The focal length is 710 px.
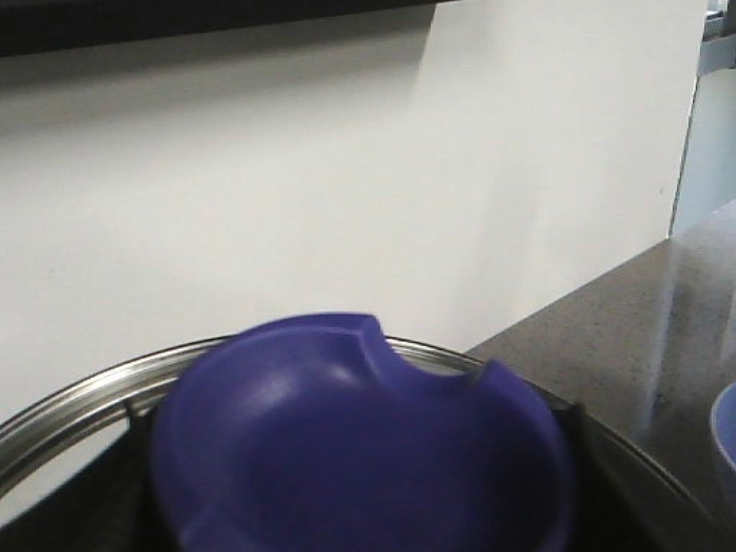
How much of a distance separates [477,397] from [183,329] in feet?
1.04

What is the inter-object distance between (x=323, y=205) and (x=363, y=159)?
41mm

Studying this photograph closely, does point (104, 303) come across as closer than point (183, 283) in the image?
Yes

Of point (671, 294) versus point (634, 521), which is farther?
point (671, 294)

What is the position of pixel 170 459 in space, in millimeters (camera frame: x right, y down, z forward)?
(-26, 24, 95)

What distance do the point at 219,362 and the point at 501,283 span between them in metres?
0.52

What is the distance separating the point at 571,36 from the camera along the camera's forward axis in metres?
0.55

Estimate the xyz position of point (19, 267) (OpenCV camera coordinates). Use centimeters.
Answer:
(-16.3, -0.4, 33.5)

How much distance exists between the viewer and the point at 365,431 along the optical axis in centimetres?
11.5

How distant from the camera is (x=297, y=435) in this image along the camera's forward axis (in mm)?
112

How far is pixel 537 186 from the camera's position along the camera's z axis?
59.4cm

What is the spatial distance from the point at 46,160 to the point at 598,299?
1.713 ft

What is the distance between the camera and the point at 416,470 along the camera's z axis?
0.11 m

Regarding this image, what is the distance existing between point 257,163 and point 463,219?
197 millimetres

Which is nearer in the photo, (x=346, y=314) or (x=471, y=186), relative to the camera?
(x=346, y=314)

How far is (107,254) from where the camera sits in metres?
0.36

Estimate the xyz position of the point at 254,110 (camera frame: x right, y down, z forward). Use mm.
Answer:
(-63, -91, 388)

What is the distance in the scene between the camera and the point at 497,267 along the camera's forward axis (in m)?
0.60

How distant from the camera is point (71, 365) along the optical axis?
0.37 meters

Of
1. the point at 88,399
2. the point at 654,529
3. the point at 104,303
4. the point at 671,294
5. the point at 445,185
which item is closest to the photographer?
the point at 654,529

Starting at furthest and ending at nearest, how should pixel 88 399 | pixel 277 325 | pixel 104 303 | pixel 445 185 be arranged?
pixel 445 185 → pixel 104 303 → pixel 88 399 → pixel 277 325

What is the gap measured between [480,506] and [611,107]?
1.928 feet

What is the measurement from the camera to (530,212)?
23.64 inches
